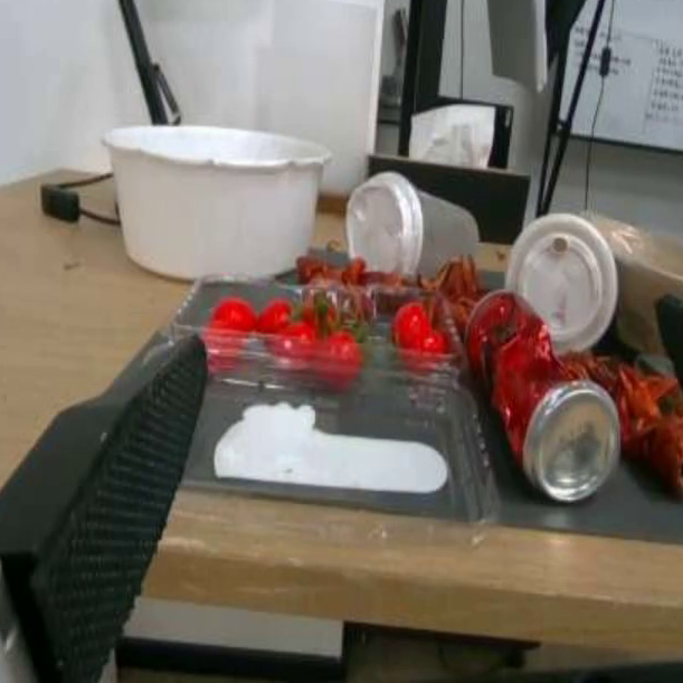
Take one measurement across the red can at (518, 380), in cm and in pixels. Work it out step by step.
Actual size: about 12.5 cm
Opposite edges: (468, 323), (605, 478)
Apparent size = sqrt((605 - 468)^2 + (478 - 323)^2) = 207 px
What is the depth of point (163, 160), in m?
0.446
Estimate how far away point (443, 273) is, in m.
0.522
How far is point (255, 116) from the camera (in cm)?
81.4
